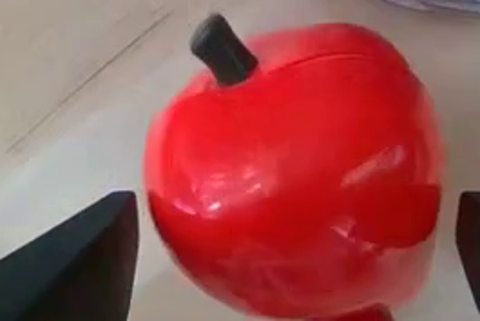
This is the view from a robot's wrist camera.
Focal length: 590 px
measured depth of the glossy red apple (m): 0.086
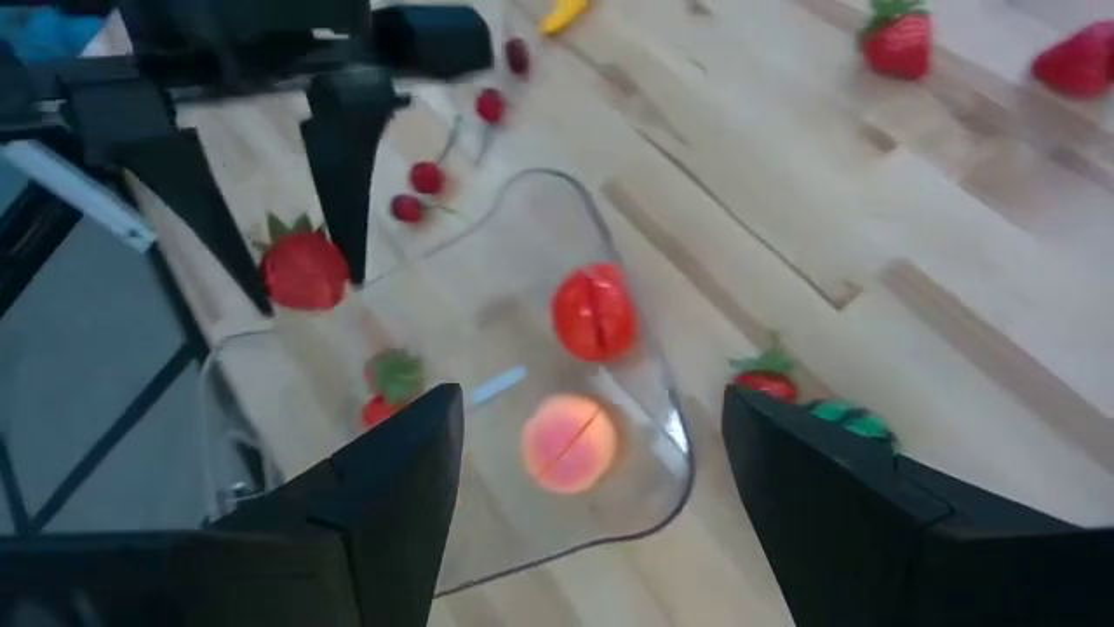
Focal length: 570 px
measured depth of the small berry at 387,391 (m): 0.382
